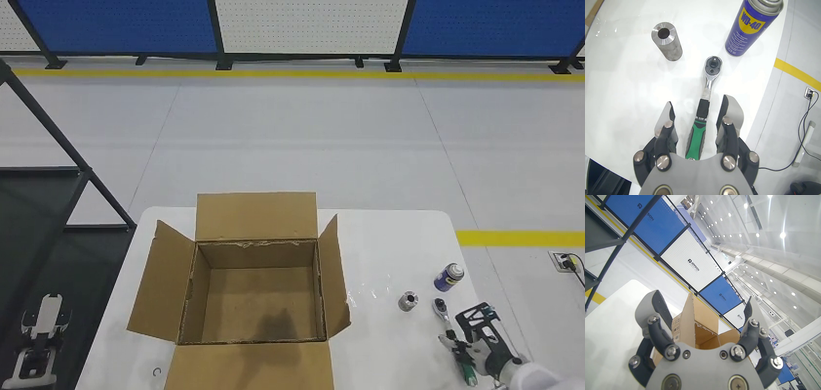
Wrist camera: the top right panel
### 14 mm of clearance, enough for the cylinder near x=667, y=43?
no

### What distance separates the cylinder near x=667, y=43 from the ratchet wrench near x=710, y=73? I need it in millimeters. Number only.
82

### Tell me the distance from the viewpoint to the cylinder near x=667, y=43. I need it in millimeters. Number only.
128

